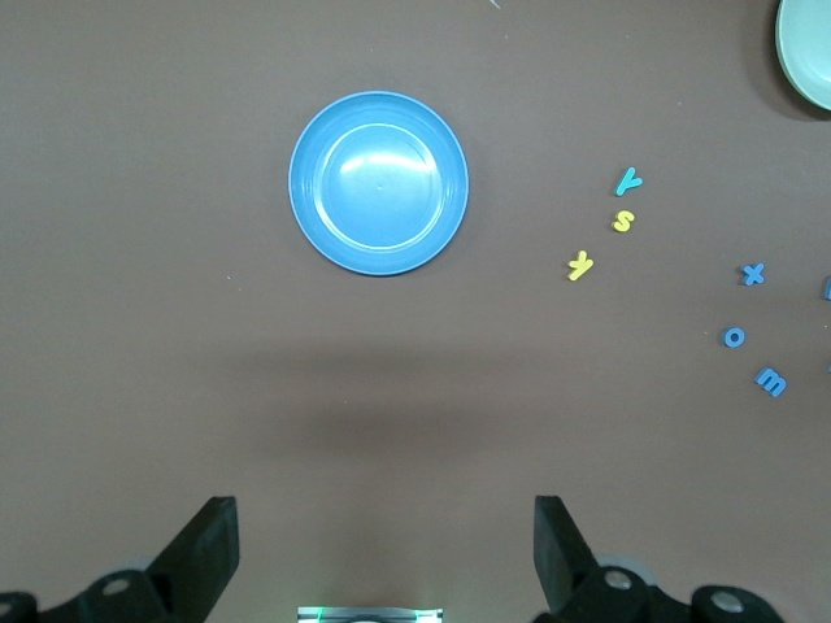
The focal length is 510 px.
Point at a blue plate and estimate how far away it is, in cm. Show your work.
Location: (379, 169)
Endpoints: (378, 92), (378, 274)
Size in the image = 274 - 92 = 182 px
Actual size ≈ 19.8 cm
Depth = focal length * actual size / size in the image = 510 * 19.8 / 182 = 55.5 cm
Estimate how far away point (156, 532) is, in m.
0.644
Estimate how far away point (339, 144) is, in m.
0.561
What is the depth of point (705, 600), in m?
0.097
